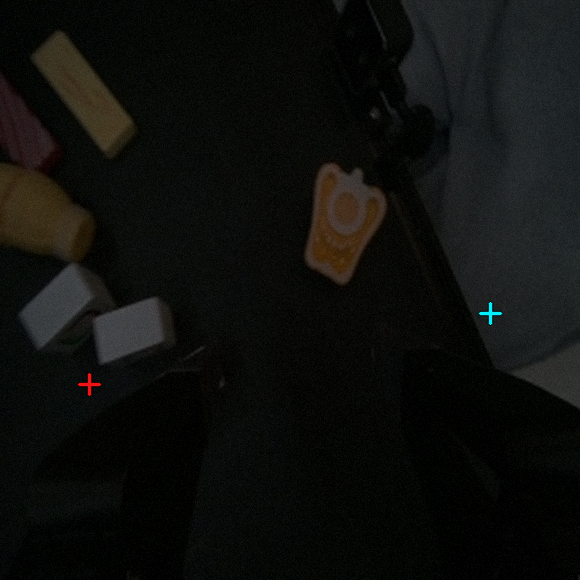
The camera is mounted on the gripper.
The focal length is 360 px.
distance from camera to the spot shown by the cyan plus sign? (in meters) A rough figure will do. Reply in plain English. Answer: About 0.41 meters from the camera.
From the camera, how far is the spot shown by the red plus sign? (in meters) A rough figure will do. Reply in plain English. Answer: Estimated at 0.24 meters.
